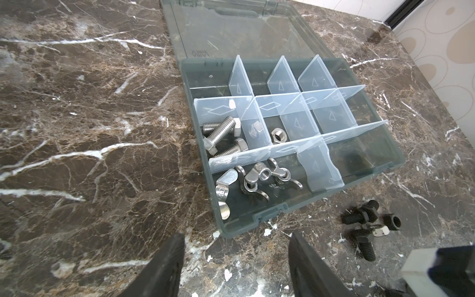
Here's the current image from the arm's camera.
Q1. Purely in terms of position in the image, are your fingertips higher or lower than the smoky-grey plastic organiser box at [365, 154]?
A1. lower

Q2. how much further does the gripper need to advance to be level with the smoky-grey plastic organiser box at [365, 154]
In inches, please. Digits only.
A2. 7.8

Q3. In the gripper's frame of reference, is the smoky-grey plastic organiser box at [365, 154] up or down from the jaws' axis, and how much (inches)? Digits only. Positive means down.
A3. 2.2

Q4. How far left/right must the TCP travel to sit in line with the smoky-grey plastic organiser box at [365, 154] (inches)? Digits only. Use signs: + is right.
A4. 9.2

